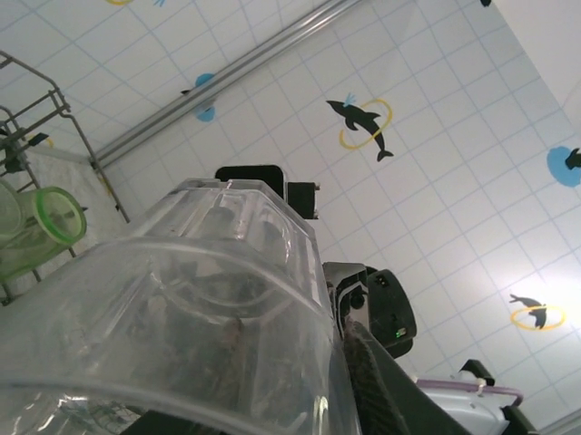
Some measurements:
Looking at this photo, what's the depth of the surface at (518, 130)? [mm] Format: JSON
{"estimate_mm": 773}
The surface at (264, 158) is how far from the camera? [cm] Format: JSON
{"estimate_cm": 81.2}
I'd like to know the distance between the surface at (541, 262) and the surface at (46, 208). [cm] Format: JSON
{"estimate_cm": 90.4}
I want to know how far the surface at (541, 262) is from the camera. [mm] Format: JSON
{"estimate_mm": 771}
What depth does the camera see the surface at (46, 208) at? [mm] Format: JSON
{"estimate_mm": 347}
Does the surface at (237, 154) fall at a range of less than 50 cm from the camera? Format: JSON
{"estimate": false}
